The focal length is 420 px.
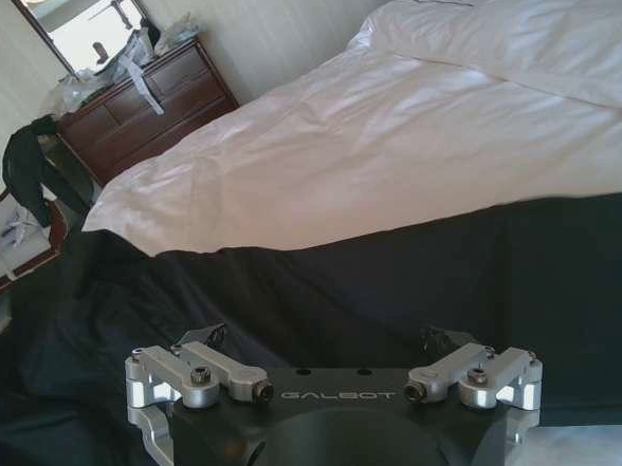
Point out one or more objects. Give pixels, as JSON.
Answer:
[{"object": "clothes", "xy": [371, 276]}]

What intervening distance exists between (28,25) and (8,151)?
984mm

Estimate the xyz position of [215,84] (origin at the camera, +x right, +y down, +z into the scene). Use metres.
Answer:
(-0.653, -1.017, 2.819)

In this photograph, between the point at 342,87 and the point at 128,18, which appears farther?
the point at 128,18

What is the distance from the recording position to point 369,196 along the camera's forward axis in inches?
23.45

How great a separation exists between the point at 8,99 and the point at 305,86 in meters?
2.752

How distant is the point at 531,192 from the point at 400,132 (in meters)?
0.294

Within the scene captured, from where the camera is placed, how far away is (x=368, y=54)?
51.98 inches

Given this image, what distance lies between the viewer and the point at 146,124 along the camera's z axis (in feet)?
9.271

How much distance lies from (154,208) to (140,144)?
6.750ft

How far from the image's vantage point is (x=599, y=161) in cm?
43.4

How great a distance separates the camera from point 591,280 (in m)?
0.306

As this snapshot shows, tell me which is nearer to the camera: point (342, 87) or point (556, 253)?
point (556, 253)

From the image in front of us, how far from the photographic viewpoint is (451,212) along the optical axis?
1.596ft

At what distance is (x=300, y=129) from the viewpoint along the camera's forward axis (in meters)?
1.019

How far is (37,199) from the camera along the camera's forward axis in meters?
2.567

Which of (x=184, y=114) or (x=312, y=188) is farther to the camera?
(x=184, y=114)

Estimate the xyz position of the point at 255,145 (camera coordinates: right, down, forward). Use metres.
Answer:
(-0.142, -0.224, 1.060)
